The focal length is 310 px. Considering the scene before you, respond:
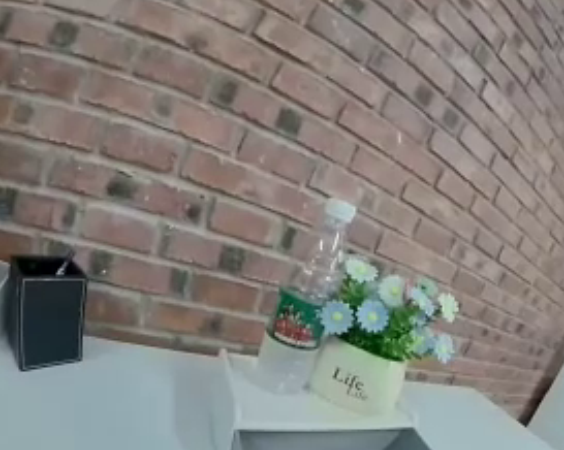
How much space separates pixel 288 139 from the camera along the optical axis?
1.782 ft

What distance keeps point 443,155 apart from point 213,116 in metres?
0.434

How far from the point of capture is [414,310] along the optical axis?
0.298m

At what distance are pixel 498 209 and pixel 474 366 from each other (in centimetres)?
48.8

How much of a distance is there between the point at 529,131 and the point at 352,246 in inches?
22.54

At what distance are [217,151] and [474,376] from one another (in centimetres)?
90.7

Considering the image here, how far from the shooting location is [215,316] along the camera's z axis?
547mm

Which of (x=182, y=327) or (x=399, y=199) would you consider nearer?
(x=182, y=327)

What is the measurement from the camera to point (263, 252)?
1.825 feet

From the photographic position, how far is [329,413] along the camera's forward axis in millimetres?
311

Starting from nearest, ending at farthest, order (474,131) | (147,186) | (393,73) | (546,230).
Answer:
(147,186), (393,73), (474,131), (546,230)

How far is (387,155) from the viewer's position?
58.8cm

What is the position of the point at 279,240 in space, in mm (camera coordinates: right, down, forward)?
(-4, 26, 560)

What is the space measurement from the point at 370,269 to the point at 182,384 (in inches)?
12.38

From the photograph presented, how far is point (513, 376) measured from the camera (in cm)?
81.4

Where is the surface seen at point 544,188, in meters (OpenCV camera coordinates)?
(0.708, -0.164, 0.708)

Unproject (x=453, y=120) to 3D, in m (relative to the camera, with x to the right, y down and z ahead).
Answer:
(0.331, -0.241, 0.609)

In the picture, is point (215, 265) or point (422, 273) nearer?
point (215, 265)

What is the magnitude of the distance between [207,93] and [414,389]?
2.300 ft

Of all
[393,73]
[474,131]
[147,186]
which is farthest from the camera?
[474,131]

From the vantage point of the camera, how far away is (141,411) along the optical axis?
346mm

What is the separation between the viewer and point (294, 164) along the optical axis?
1.809 feet

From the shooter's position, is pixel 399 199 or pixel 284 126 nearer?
pixel 284 126
